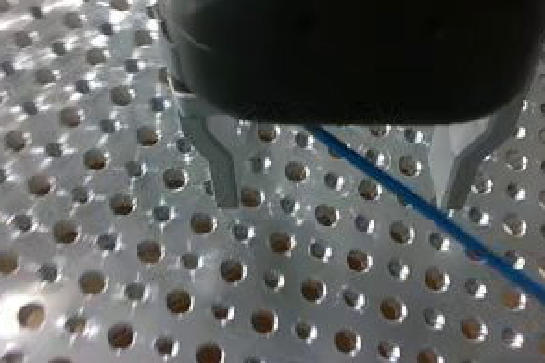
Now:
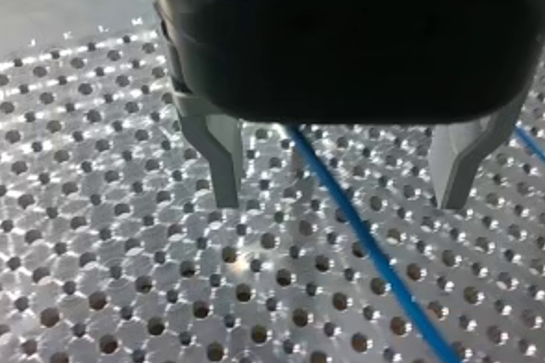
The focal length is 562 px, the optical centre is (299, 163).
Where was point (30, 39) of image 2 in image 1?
out of view
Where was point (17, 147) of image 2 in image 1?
out of view
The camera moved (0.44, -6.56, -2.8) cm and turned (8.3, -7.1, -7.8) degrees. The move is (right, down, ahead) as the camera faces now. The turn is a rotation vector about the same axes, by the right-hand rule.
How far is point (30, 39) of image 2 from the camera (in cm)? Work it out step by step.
Same point in image 1: out of view, so can't triangulate
Depth by eye ≈ 32.5 cm
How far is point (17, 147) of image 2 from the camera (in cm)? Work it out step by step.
Same point in image 1: out of view, so can't triangulate
Depth by eye ≈ 28.6 cm
